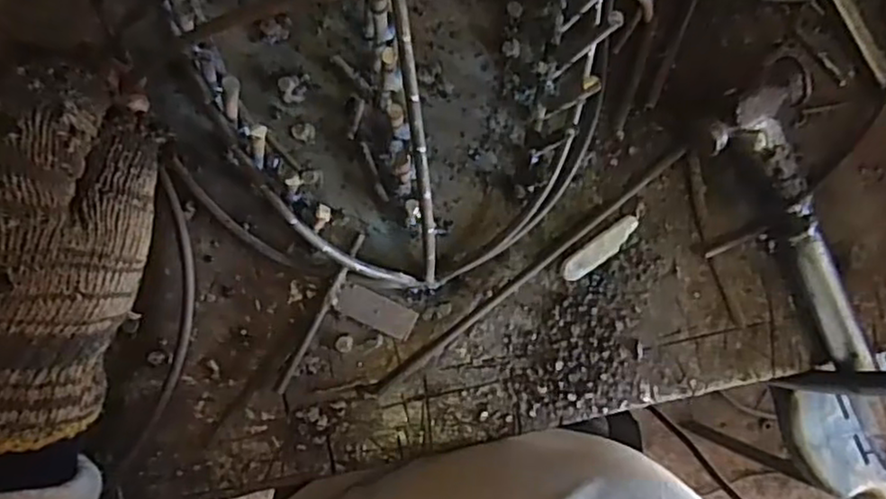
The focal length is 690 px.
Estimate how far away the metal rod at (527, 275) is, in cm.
35.7
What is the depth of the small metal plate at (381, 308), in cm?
33.9
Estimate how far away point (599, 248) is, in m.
0.356
